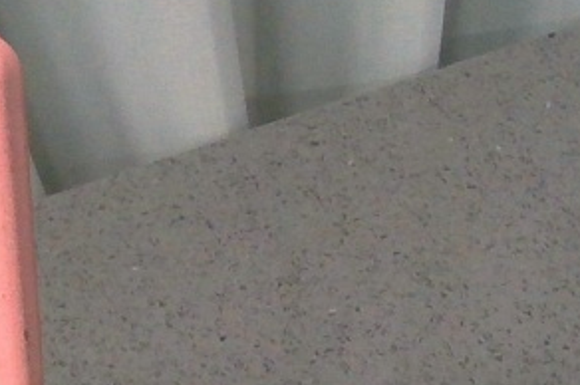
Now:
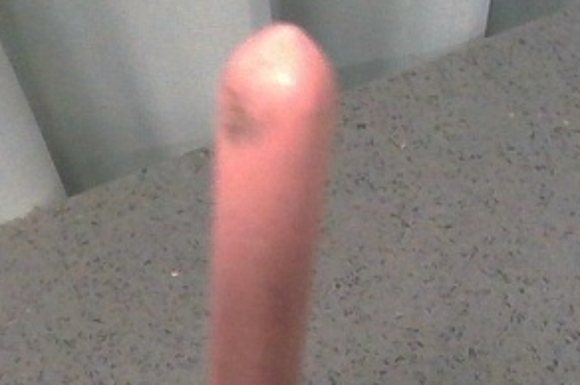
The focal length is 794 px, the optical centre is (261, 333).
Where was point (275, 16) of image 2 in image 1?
[242, 42]
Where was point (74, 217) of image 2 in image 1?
[49, 214]
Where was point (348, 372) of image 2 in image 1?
[282, 360]
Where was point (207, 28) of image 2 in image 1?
[177, 50]
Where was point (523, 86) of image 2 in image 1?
[464, 114]
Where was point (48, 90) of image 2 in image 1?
[32, 99]
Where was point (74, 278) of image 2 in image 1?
[44, 268]
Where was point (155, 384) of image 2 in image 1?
[109, 363]
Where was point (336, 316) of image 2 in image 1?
[276, 311]
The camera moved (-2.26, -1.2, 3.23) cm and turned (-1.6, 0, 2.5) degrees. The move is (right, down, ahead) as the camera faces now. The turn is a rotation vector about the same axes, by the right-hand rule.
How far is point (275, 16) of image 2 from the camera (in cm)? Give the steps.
In image 1: (242, 42)
Lens distortion: small
Corrected for the turn = (242, 42) rotated by (1.6, 0, -2.5) degrees = (228, 18)
Shift in x = 228 - 275 = -47 px
Pixels from centre = 228 - 261 = -33 px
Depth = (focal length * move right - pixels from centre * move ahead) / shift = (794 * (-2.26) - (-33) * 3.23) / (-47) = (-1794.44 - (-106.59)) / (-47) = -1687.85 / (-47) = 35.9 cm
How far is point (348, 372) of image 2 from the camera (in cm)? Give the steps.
In image 1: (282, 360)
Lens distortion: small
Corrected for the turn = (282, 360) rotated by (1.6, 0, -2.5) degrees = (283, 337)
Shift in x = 283 - 348 = -65 px
Pixels from centre = 283 - 261 = 22 px
Depth = (focal length * move right - pixels from centre * move ahead) / shift = (794 * (-2.26) - 22 * 3.23) / (-65) = (-1794.44 - 71.06) / (-65) = -1865.5 / (-65) = 28.7 cm
